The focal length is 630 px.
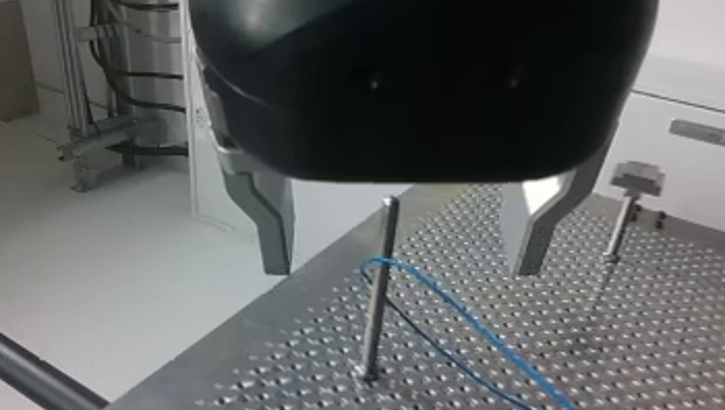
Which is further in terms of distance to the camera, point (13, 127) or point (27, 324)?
point (13, 127)

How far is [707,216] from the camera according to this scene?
1198 mm

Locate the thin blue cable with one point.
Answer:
[520,363]

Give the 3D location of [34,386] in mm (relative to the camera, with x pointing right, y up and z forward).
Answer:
(-259, -143, 490)

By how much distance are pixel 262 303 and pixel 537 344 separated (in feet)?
0.805

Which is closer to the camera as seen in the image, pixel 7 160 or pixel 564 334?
pixel 564 334

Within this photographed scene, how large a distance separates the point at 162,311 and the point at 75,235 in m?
0.474

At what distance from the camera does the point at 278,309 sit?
0.554 m

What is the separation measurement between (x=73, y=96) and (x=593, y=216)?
1.705 m

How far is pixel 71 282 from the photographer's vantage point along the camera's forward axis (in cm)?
164.4

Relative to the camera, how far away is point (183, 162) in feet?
7.660

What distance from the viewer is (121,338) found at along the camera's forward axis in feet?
4.830

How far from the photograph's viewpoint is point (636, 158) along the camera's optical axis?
4.024 ft

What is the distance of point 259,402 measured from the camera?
0.454 m

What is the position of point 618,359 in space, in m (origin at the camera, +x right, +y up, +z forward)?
(0.219, -0.132, 0.539)

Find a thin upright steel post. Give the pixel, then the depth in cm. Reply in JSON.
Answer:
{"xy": [378, 295], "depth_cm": 45.3}

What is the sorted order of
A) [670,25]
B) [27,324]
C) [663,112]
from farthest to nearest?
[27,324] → [670,25] → [663,112]

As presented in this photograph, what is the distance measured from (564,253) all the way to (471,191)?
0.159 meters

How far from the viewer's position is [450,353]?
525 mm

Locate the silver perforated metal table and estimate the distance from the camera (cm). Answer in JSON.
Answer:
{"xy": [717, 367], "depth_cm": 54.2}
